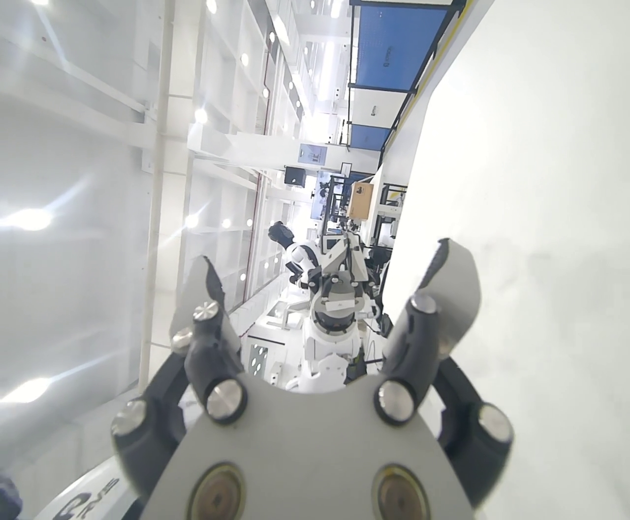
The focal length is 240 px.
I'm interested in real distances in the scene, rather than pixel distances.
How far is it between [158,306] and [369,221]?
450.3cm

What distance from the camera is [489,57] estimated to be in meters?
0.307

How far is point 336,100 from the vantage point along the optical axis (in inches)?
221.34

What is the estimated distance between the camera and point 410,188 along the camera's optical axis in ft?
1.906

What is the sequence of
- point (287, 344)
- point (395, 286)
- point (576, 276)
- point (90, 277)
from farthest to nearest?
point (287, 344) > point (90, 277) > point (395, 286) > point (576, 276)

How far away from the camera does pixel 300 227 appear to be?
599.1cm

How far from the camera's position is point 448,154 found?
39.2cm

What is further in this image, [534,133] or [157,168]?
[157,168]

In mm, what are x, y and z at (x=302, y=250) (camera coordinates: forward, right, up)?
(1911, -130, -3)

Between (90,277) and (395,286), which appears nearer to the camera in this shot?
(395,286)

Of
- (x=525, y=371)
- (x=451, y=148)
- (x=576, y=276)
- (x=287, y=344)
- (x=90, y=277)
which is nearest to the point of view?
(x=576, y=276)

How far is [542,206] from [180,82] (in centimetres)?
539.5

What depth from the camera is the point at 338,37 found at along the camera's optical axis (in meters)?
5.043

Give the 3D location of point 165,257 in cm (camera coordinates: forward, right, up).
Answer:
(413.6, -288.9, -13.5)

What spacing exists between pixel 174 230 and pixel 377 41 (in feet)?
13.683

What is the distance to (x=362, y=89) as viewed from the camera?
3.124 meters

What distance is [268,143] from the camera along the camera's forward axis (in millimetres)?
4807

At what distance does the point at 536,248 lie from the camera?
0.609 feet

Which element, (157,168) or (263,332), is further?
(263,332)

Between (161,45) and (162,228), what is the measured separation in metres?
3.113

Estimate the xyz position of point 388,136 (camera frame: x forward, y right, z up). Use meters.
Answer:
(4.086, 1.285, 2.094)

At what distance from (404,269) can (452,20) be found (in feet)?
9.598

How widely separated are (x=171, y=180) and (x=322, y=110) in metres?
4.086
